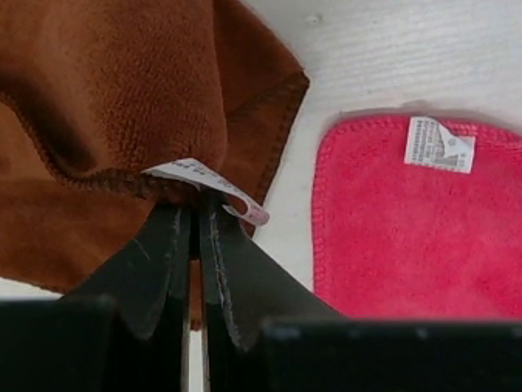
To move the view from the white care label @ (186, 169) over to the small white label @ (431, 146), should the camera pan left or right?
right
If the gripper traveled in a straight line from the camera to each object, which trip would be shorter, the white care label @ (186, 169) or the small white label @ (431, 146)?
the white care label
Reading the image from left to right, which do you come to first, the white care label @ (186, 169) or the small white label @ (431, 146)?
the white care label
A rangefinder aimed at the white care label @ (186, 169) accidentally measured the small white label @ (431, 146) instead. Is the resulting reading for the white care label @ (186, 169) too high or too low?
too high
